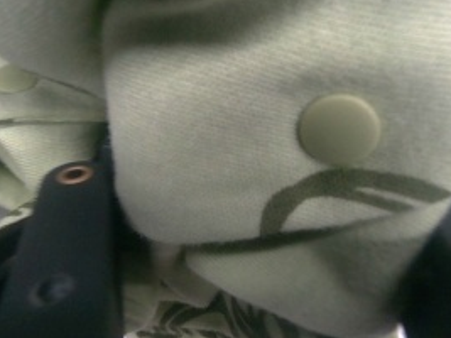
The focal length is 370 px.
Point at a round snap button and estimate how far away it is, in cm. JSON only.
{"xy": [338, 129], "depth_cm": 5.6}
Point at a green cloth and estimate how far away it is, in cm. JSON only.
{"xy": [299, 130], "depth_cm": 5.7}
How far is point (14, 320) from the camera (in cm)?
4.9
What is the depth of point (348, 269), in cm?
6.8
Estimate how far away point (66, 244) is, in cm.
6.2
